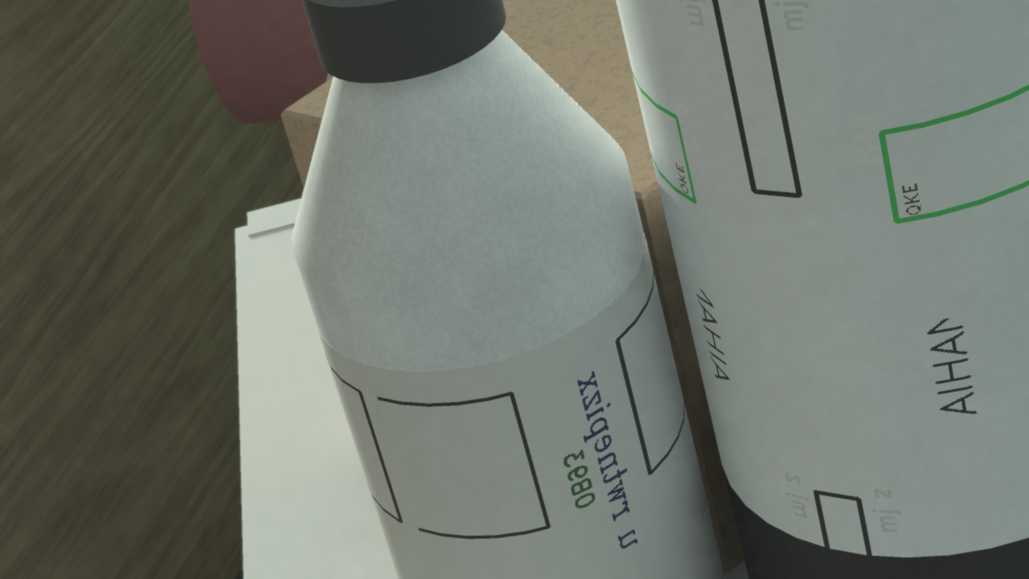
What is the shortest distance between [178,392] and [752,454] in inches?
35.85

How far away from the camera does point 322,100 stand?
0.474 m

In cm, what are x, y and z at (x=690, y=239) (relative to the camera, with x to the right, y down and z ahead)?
(2.7, -0.8, 37.7)

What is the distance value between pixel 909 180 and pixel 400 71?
0.078m

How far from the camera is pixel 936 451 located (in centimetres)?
37.3

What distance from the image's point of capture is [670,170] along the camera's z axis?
37.3cm

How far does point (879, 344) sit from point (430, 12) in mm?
84

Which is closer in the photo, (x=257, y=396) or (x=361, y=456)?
(x=361, y=456)

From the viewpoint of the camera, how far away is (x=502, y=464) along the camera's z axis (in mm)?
388

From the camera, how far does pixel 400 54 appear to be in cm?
36.5

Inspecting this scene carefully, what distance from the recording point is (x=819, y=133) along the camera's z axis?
34.6 cm

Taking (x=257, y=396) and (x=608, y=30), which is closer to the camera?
(x=608, y=30)

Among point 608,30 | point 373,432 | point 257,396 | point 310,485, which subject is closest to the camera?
point 373,432

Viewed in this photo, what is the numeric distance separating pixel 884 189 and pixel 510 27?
0.149 m

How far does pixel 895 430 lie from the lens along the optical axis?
37.2 centimetres

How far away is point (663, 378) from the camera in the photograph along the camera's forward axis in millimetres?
401

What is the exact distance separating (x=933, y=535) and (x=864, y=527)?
1.1 cm

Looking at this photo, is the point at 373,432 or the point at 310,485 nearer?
the point at 373,432

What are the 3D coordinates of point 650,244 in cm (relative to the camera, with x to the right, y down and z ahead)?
(2.3, -0.8, 41.8)

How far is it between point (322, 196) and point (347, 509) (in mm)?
135

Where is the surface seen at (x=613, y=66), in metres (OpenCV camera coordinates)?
(0.019, -0.042, 0.457)

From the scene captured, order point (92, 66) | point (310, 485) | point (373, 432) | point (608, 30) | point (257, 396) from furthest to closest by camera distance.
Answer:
point (92, 66) > point (257, 396) > point (310, 485) > point (608, 30) > point (373, 432)

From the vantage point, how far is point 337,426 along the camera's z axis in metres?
0.530
